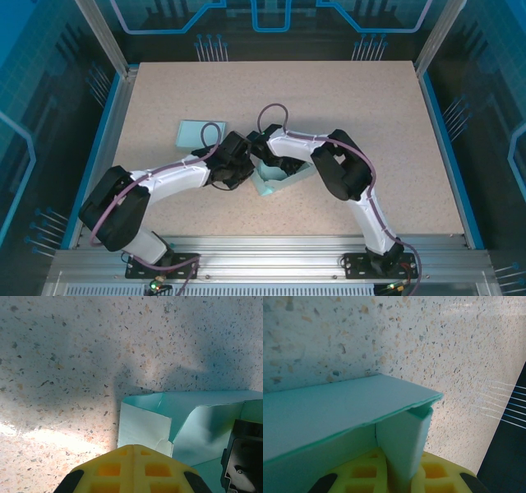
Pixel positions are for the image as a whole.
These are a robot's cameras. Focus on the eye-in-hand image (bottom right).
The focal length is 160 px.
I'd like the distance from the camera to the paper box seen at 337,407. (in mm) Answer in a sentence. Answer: In camera coordinates, the paper box seen at 337,407 has a depth of 50 mm.
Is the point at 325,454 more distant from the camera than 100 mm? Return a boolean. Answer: False
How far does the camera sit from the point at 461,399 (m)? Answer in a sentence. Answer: The estimated depth of the point at 461,399 from the camera is 0.182 m.
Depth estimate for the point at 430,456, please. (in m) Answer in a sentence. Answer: Along the camera's viewing axis, the point at 430,456 is 0.078 m out.
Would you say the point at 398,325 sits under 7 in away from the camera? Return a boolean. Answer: True
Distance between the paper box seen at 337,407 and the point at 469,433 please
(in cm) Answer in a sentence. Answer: The vector from the paper box seen at 337,407 to the point at 469,433 has a length of 25.4 cm.
